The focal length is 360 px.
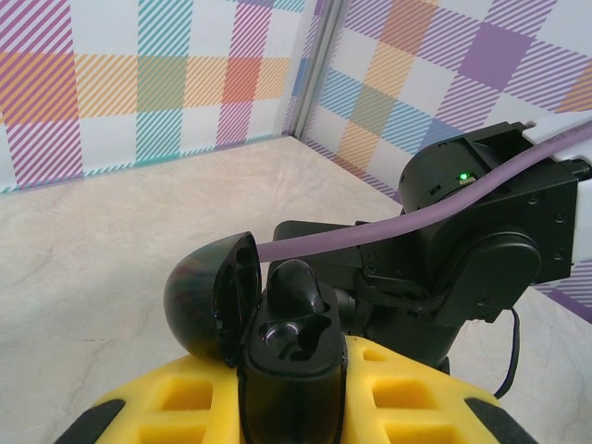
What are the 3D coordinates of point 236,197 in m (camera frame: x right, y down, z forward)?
(-0.090, -0.042, 0.600)

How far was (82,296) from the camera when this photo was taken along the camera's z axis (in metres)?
0.378

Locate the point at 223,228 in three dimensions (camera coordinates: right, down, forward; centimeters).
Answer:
(-9.8, 0.7, 52.8)

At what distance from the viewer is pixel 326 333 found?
74 millimetres

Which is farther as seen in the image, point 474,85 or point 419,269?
point 474,85

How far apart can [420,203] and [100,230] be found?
0.412 m

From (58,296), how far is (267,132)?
0.597 metres

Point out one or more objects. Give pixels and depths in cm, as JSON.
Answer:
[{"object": "black charging case", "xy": [291, 365], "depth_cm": 6.5}]

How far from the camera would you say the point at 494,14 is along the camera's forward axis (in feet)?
1.998

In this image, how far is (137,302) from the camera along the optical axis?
38.9 cm

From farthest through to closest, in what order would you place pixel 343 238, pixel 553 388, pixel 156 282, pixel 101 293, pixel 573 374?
pixel 573 374 > pixel 553 388 > pixel 156 282 > pixel 101 293 > pixel 343 238

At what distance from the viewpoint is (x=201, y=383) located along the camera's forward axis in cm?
6.8

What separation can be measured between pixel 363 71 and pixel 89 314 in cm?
69.7

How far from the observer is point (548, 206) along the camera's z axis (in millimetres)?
152

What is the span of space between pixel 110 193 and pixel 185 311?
51.3cm

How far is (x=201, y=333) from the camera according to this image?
2.75 inches

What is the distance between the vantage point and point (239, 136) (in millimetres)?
790

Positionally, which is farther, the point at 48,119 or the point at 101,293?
the point at 48,119
